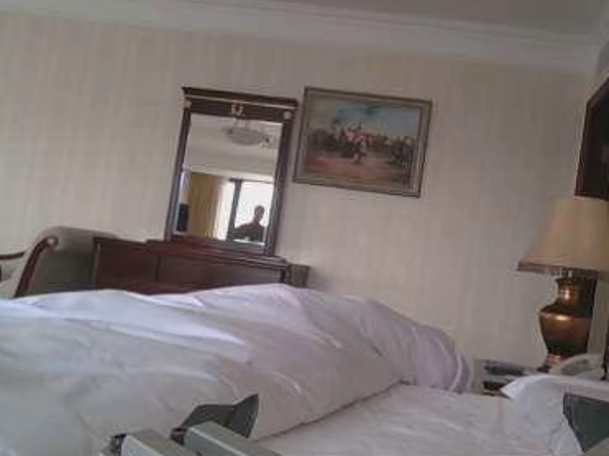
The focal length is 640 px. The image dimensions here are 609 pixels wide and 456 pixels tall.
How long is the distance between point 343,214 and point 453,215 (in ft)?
2.216

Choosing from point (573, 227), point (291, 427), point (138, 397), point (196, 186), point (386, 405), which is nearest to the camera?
point (138, 397)

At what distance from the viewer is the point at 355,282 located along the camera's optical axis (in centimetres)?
394.3

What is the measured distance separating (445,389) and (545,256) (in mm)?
796

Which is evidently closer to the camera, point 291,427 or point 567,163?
point 291,427

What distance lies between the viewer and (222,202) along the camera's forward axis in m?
4.109

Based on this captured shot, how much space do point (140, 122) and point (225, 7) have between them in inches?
35.99

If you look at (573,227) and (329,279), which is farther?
(329,279)

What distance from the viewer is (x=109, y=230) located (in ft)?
14.068

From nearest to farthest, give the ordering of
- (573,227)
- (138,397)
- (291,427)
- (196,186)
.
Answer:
(138,397), (291,427), (573,227), (196,186)

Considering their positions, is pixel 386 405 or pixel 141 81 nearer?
pixel 386 405

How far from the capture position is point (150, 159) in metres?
4.268

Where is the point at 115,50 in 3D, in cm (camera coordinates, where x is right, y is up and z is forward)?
(-120.4, 114.8, 436.9)

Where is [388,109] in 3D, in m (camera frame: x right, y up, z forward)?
(0.521, 0.733, 3.971)

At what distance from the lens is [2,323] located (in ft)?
3.443

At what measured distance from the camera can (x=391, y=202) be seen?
12.907 ft

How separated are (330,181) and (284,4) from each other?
1142 mm

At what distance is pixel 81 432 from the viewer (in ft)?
2.662

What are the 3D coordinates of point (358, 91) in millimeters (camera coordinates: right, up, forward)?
(343, 850, 4024)

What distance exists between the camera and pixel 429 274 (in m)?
3.854

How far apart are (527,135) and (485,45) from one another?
0.616 m

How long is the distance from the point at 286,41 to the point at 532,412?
10.138 feet

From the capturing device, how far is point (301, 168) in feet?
13.298
